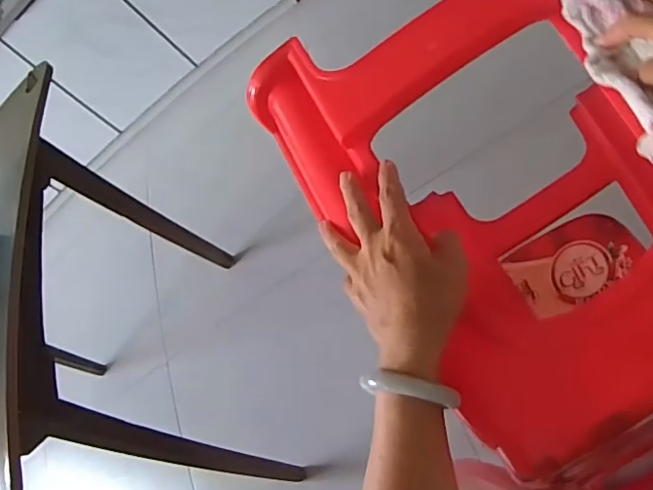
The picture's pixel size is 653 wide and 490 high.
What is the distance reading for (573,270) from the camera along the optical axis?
0.68 metres

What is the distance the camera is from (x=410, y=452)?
14.72 inches

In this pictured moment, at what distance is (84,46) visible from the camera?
282.8cm

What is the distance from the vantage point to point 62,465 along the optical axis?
199.9cm

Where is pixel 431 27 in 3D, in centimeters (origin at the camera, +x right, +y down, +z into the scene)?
(8.2, -18.0, 47.2)

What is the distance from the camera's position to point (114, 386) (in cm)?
185.0

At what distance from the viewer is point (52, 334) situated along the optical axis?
2.16 metres

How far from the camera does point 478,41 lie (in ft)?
1.49

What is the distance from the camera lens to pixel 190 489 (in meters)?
1.58

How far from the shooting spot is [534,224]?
29.16 inches
